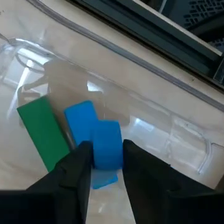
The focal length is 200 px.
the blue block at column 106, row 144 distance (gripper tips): 11 mm.
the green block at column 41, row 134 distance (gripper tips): 73 mm.
